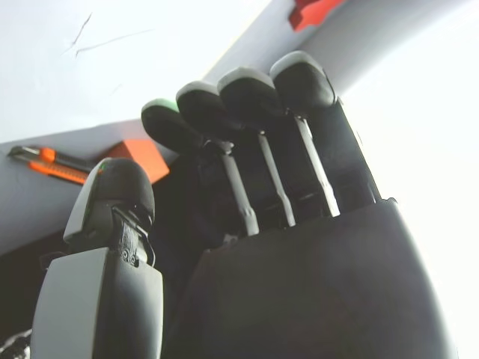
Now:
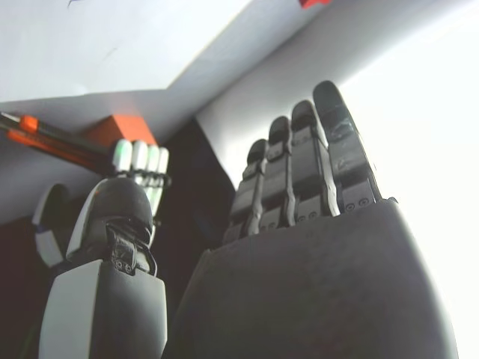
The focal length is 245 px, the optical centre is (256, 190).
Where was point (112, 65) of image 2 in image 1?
[119, 99]
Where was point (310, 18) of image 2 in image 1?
[306, 38]
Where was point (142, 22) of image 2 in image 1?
[143, 60]
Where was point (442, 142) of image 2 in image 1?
[445, 149]
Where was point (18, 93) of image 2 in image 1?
[36, 130]
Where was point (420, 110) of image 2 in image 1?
[420, 119]
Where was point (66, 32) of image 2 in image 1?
[76, 76]
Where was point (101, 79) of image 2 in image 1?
[110, 112]
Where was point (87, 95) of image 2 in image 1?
[99, 126]
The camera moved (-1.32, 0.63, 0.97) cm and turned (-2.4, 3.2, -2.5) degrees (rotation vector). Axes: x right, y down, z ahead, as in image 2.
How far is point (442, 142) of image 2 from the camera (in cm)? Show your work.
Match in image 1: (445, 149)
Lens distortion: small
With the camera's turn undone = (445, 149) rotated by (2.4, -3.2, 2.5) degrees = (427, 148)
Disparity in x = 427 - 442 = -15 px
Pixels from centre = 427 - 256 = 171 px
Depth = (focal length * move right - pixels from centre * move ahead) / disparity = (245 * (-1.32) - 171 * 0.97) / (-15) = (-323.4 - 165.87) / (-15) = -489.27 / (-15) = 32.6 cm
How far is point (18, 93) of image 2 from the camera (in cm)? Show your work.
Match in image 1: (36, 130)
Lens distortion: too large to triangulate
Depth: about 18.0 cm
